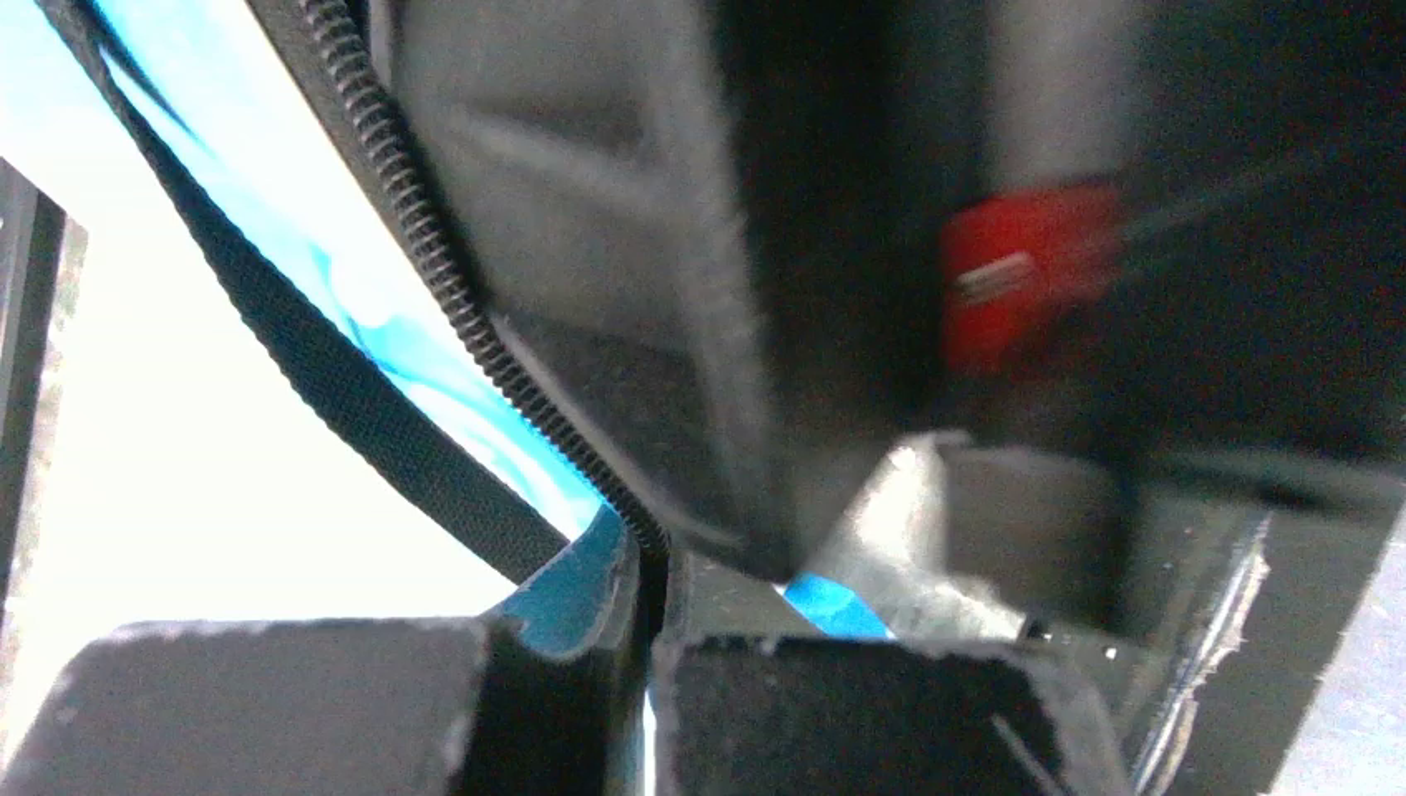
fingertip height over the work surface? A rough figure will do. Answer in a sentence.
The fingertips are 12 cm off the work surface.
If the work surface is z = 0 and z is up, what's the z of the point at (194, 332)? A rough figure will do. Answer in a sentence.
Measured up from the work surface, the point at (194, 332) is at 0 cm.
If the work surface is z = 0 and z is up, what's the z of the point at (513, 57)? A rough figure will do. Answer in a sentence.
Relative to the work surface, the height of the point at (513, 57) is 21 cm.
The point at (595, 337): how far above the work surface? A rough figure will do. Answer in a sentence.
The point at (595, 337) is 20 cm above the work surface.
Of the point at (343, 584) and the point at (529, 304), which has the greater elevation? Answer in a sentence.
The one that's higher is the point at (529, 304).
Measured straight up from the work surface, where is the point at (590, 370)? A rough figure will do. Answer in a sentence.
The point at (590, 370) is 20 cm above the work surface.
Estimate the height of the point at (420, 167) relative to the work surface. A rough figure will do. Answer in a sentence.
Relative to the work surface, the height of the point at (420, 167) is 19 cm.
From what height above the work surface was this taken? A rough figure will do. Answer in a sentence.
The lens's height over the work surface is 27 cm.
